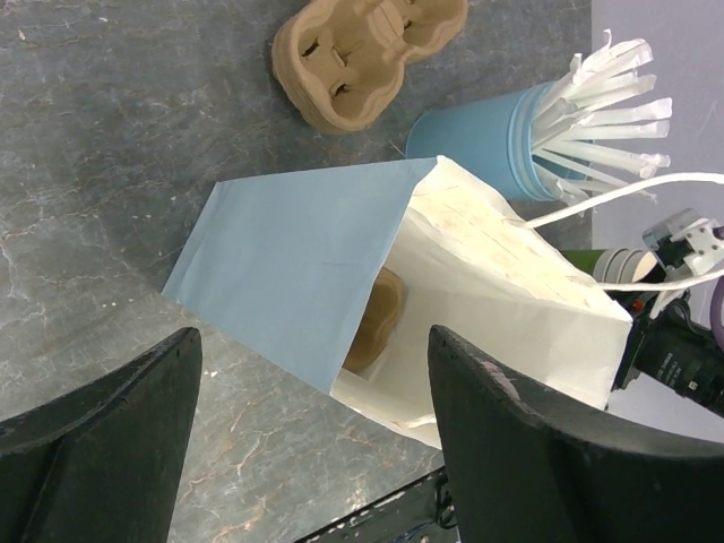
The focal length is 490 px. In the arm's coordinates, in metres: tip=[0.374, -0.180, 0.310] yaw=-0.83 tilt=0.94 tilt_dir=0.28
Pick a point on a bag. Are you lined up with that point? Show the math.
Bag: at (299, 232)
Spot straight below the gripper: (126, 273)
Error right in the image ≈ 0.059 m
Error up in the image ≈ 0.032 m
Image right, in the arm's axes = (cos(yaw), sin(yaw)) = (cos(-0.83), sin(-0.83)) = (0.675, -0.738)
Image up, in the arm's axes = (-sin(yaw), cos(yaw)) = (0.738, 0.675)
Move = error right × image right + error up × image up = 0.059 × (0.675, -0.738) + 0.032 × (0.738, 0.675) = (0.063, -0.022) m
Goal = tip + move = (0.374, -0.180) + (0.063, -0.022) = (0.437, -0.202) m
Length of the move = √(0.063² + (-0.022)²) = 0.067 m
Lined up (within 0.02 m)? 0.067 ≥ 0.02, so no
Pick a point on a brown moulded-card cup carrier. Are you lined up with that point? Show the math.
Brown moulded-card cup carrier: at (345, 45)
Spot straight below the gripper: (126, 273)
Error right in the image ≈ 0.186 m
Error up in the image ≈ 0.203 m
Image right, in the arm's axes = (cos(yaw), sin(yaw)) = (cos(-0.83), sin(-0.83)) = (0.675, -0.738)
Image up, in the arm's axes = (-sin(yaw), cos(yaw)) = (0.738, 0.675)
Move = error right × image right + error up × image up = 0.186 × (0.675, -0.738) + 0.203 × (0.738, 0.675) = (0.275, 0.000) m
Goal = tip + move = (0.374, -0.180) + (0.275, 0.000) = (0.649, -0.180) m
Length of the move = √(0.275² + 0.000²) = 0.275 m
Lined up (within 0.02 m)? 0.275 ≥ 0.02, so no
